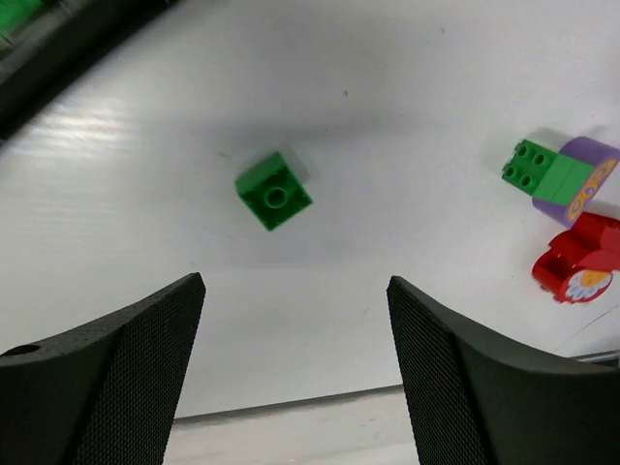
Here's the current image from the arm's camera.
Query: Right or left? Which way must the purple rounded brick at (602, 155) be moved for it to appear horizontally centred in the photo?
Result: Left.
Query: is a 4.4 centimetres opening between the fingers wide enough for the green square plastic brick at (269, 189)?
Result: Yep.
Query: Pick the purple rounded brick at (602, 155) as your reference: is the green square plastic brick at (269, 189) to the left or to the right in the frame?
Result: Left.
